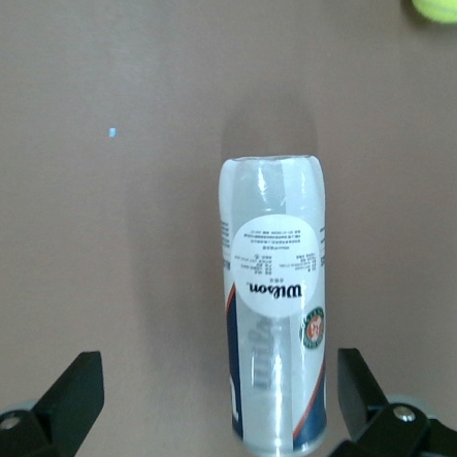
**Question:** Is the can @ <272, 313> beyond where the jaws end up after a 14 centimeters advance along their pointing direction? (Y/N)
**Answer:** N

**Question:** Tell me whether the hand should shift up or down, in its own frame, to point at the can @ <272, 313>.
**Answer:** down

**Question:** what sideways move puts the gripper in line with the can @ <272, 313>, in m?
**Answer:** right by 0.03 meters

